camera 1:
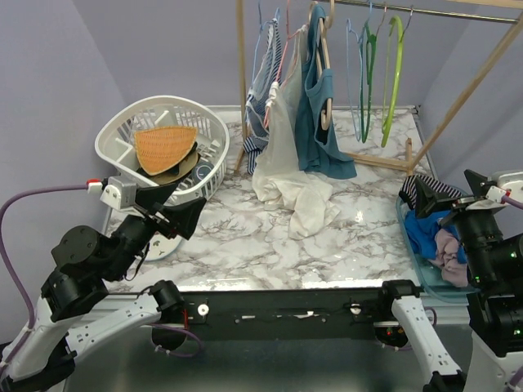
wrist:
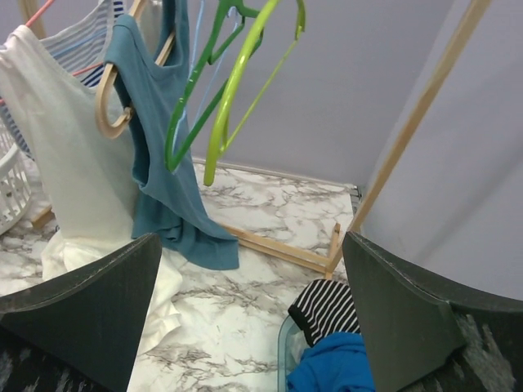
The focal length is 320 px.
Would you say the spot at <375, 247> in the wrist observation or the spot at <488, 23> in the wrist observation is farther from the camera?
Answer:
the spot at <488, 23> in the wrist observation
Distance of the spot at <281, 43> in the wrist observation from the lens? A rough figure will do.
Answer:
69cm
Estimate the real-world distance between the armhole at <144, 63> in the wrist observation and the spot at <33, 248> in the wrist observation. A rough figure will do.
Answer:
45cm
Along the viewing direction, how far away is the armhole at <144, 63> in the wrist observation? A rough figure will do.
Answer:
41cm
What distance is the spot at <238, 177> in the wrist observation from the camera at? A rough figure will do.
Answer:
87cm
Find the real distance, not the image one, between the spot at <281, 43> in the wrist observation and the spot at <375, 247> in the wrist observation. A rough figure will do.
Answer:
68cm
